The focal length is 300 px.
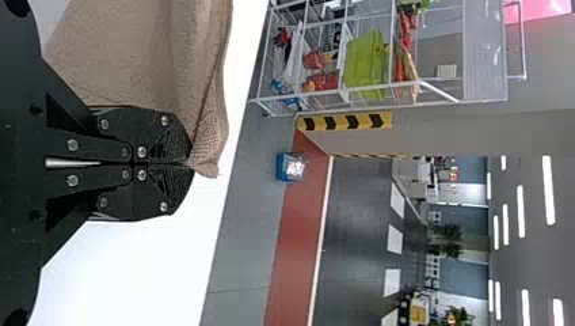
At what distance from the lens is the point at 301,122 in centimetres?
257.4

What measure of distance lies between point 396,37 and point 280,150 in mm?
1161

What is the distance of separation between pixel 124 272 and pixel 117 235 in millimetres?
57

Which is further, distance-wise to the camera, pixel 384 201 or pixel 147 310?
pixel 384 201

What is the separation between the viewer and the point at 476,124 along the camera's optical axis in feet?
6.600

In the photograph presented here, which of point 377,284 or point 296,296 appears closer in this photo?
point 296,296

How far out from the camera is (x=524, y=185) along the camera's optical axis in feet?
21.612

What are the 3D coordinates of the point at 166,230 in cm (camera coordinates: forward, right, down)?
(49.2, -21.1, 11.5)

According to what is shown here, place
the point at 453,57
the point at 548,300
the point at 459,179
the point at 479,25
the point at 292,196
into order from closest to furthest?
the point at 479,25 → the point at 453,57 → the point at 292,196 → the point at 548,300 → the point at 459,179

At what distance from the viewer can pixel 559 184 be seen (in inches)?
182.16

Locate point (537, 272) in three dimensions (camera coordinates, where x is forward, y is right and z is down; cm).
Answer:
(559.7, 471.2, 211.8)

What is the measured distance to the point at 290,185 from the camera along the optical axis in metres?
2.527

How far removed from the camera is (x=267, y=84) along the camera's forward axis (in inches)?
80.26

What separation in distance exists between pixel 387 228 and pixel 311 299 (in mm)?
3694

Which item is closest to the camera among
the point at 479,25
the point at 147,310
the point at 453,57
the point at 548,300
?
the point at 147,310

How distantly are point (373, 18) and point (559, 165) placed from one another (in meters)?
4.576

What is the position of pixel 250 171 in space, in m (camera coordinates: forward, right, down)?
(2.027, -0.287, 0.069)

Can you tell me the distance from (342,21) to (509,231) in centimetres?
877.9

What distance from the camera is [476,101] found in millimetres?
1541

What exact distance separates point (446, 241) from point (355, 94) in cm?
1263.8

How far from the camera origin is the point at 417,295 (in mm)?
8193

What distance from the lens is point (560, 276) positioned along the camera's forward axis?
4513 mm
